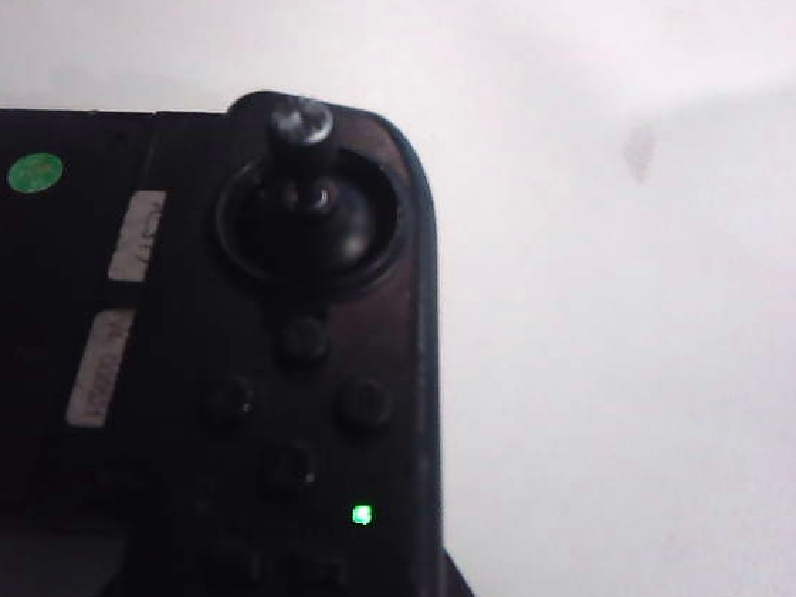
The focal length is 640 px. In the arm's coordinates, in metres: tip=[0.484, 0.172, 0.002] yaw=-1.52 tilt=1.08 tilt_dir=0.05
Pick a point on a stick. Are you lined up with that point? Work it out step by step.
Stick: pixel (300, 159)
Going straight down, the gripper lands at: (291, 549)
Gap right in the image ~ 0.001 m
Gap up in the image ~ 0.043 m
Image right, in the arm's axes = (cos(yaw), sin(yaw)) = (cos(-1.52), sin(-1.52)) = (0.051, -0.999)
Image up, in the arm's axes = (-sin(yaw), cos(yaw)) = (0.999, 0.051)
Move = gap right * image right + gap up * image up = 0.001 * (0.051, -0.999) + 0.043 * (0.999, 0.051) = (0.043, 0.001) m
New position = tip + move = (0.484, 0.172) + (0.043, 0.001) = (0.527, 0.173) m
Distance to move = sqrt(0.043**2 + 0.001**2) = 0.043 m
Lined up (within 0.02 m)? 0.043 >= 0.02, so no
